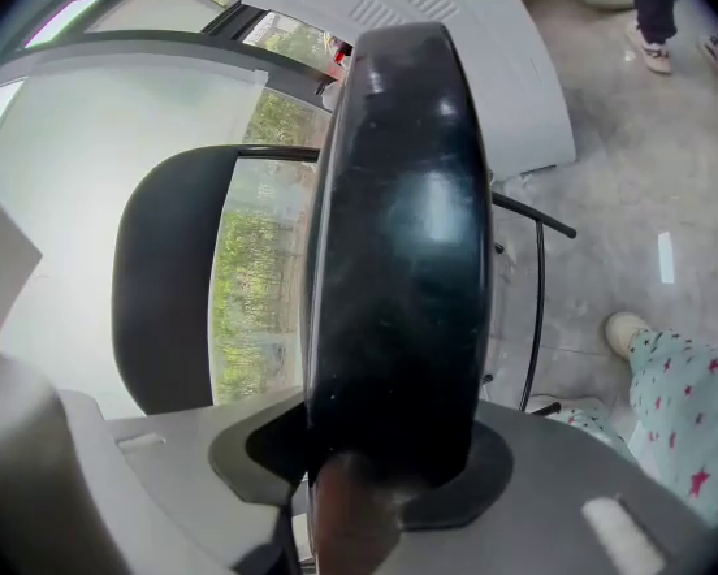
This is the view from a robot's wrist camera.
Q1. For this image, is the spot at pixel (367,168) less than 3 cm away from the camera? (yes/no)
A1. No.

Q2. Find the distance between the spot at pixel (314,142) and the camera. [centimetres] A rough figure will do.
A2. 65 cm.

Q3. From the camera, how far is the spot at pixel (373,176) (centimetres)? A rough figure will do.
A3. 6 cm.

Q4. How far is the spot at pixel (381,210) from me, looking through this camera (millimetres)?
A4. 61 mm.

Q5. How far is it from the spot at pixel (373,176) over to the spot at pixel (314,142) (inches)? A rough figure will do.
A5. 32 in.

